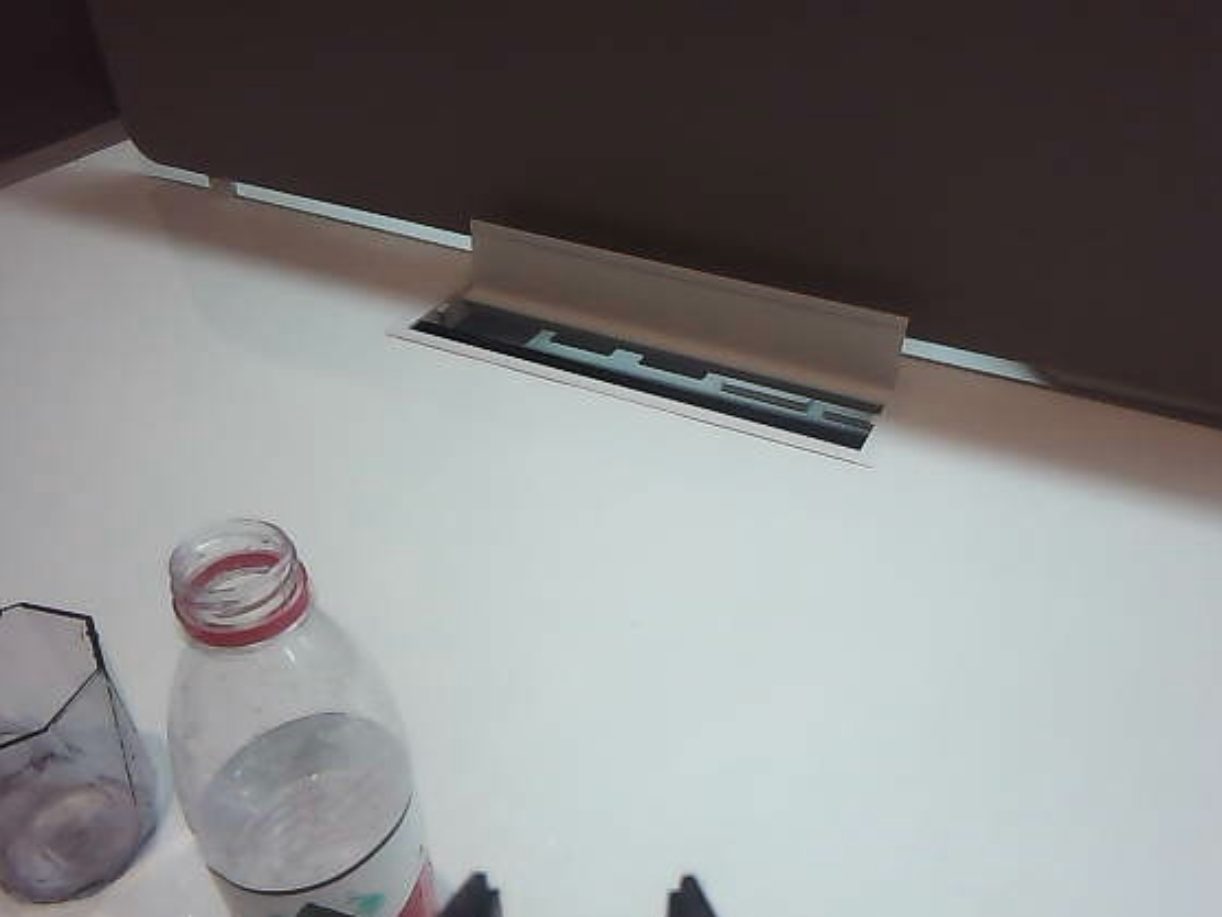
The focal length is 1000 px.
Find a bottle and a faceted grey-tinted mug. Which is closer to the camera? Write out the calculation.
Bottle: pixel (293, 768), depth ≈ 27.1 cm
Faceted grey-tinted mug: pixel (58, 768), depth ≈ 37.8 cm
Compare the depths: 27.1 < 37.8
Answer: bottle
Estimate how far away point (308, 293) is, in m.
0.846
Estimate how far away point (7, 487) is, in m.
0.634
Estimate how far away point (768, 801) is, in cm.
46.4
